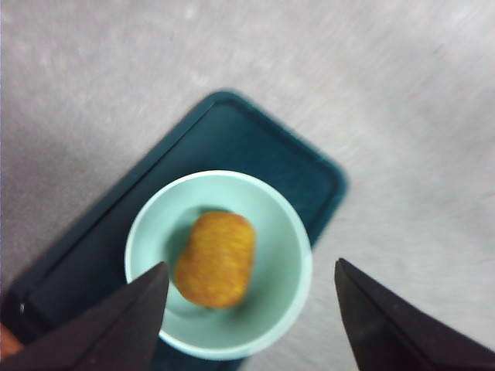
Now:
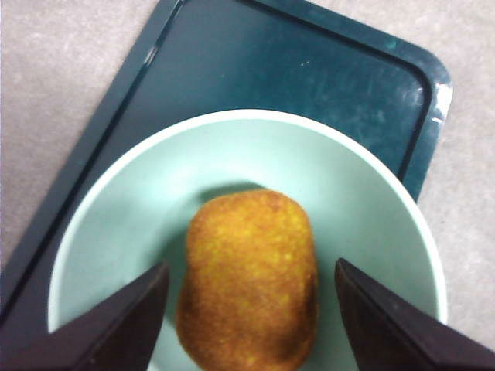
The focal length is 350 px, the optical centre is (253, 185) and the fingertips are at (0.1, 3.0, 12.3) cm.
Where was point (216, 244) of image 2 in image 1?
[207, 231]
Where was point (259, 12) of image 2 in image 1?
[255, 124]
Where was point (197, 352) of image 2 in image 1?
[184, 281]
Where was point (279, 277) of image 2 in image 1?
[235, 254]
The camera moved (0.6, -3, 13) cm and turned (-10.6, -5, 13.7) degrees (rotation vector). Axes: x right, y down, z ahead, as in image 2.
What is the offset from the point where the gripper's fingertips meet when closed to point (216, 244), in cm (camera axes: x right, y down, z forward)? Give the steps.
Same point in image 1: (207, 231)
Lens distortion: small
With the camera's turn undone = (207, 231) rotated by (10.6, 5, -13.7) degrees = (242, 172)
Parallax in y = 172 - 244 = -72 px
Pixels from centre = 172 - 185 = -13 px
Depth = (focal length * move down - pixels from centre * move ahead) / parallax = (350 * (-3) - (-13) * 13) / (-72) = (-1050 - (-169)) / (-72) = -881 / (-72) = 12.2 cm
Right of the camera = (x - centre x) * depth / focal length = (216 - 253) * 12.2 / 350 = -1.3 cm
Down from the camera = (y - centre y) * depth / focal length = (244 - 185) * 12.2 / 350 = 2.1 cm
Offset = (right, down, depth) - fingertips = (-1.3, 2.1, 12.2) - (0.1, 3.0, 12.3) = (-1.4, -0.9, -0.1) cm
Is that point where the fingertips would close? yes
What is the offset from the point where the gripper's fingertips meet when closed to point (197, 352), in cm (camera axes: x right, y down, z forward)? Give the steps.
Same point in image 1: (184, 281)
Lens distortion: small
With the camera's turn undone = (184, 281) rotated by (10.6, 5, -13.7) degrees = (233, 223)
Parallax in y = 223 - 352 = -129 px
Pixels from centre = 223 - 185 = 38 px
Depth = (focal length * move down - pixels from centre * move ahead) / parallax = (350 * (-3) - 38 * 13) / (-129) = (-1050 - 494) / (-129) = -1544 / (-129) = 12.0 cm
Right of the camera = (x - centre x) * depth / focal length = (197 - 253) * 12.0 / 350 = -1.9 cm
Down from the camera = (y - centre y) * depth / focal length = (352 - 185) * 12.0 / 350 = 5.7 cm
Offset = (right, down, depth) - fingertips = (-1.9, 5.7, 12.0) - (0.1, 3.0, 12.3) = (-2.0, 2.7, -0.3) cm
Is that point where the fingertips would close? no
